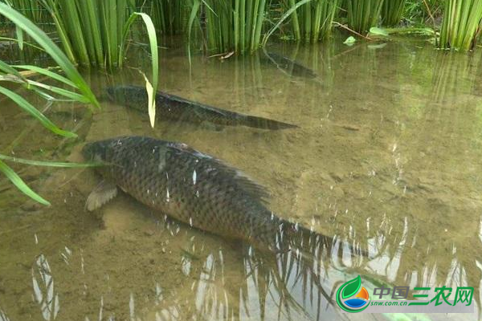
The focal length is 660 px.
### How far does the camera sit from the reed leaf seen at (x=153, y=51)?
1.44 metres

